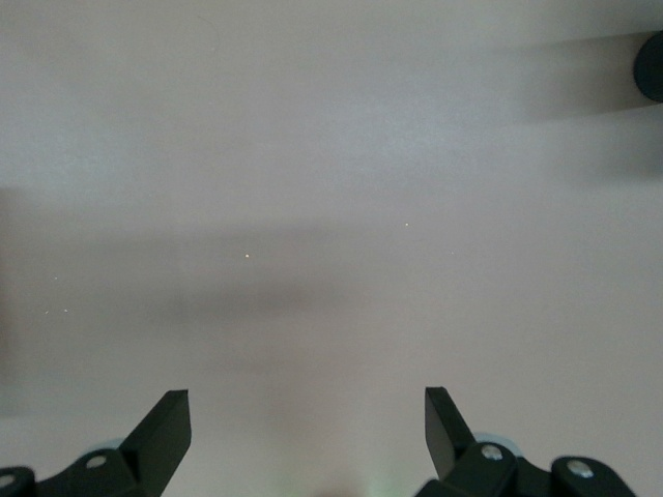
Operator: Which is the far one, point column 425, row 469 or point column 604, row 191?
A. point column 425, row 469
B. point column 604, row 191
Robot: A
Operator: I'd like the distance from the camera to point column 57, row 289.
A. 0.639 m
B. 0.952 m
Robot: A
Operator: distance camera point column 297, row 256
A. 0.411 m
B. 0.613 m
C. 0.275 m
Robot: B
Operator: How far from the camera would you say point column 109, row 185 is?
A. 0.603 m
B. 1.046 m
C. 0.348 m
Robot: A
Operator: More than 1 m between the camera and point column 160, row 226?
A. No
B. Yes
Robot: A
Operator: Distance, point column 57, row 289 to point column 297, row 256?
A. 0.394 m
B. 0.662 m
Robot: A
Operator: Depth to point column 362, row 74, please.
A. 1.112 m
B. 0.559 m
Robot: B
